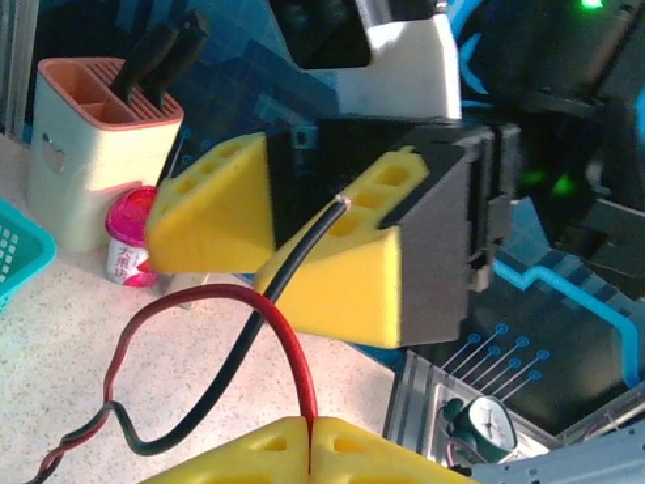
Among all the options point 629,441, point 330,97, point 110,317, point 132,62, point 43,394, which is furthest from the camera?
point 330,97

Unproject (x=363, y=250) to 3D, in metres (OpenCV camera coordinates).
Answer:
(0.010, 0.002, 0.126)

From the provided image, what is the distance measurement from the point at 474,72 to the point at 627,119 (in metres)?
0.06

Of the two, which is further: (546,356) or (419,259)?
(546,356)

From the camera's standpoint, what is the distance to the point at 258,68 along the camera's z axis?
2.133ft

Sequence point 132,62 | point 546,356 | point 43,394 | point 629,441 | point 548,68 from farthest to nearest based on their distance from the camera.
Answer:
1. point 546,356
2. point 132,62
3. point 43,394
4. point 629,441
5. point 548,68

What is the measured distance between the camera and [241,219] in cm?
19.2

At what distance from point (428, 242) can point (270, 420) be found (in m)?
0.52

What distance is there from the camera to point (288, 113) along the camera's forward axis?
671mm

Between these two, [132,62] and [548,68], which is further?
[132,62]

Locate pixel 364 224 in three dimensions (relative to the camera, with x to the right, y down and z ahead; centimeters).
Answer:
(1.1, -0.4, 13.2)

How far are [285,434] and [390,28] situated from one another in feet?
0.46

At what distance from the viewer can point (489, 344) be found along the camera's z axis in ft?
2.54

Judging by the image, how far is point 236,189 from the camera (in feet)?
0.62

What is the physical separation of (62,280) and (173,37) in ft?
1.04

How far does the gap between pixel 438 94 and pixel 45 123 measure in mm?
534

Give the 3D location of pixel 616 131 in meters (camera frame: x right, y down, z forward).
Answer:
(0.116, -0.044, 0.207)

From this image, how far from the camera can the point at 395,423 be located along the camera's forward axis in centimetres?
69.6

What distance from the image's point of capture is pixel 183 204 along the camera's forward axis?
175mm

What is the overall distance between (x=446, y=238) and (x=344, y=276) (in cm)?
3.3

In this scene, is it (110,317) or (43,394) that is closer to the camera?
(43,394)

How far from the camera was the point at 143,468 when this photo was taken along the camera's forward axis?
1.625 ft

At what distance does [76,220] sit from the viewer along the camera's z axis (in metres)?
0.61
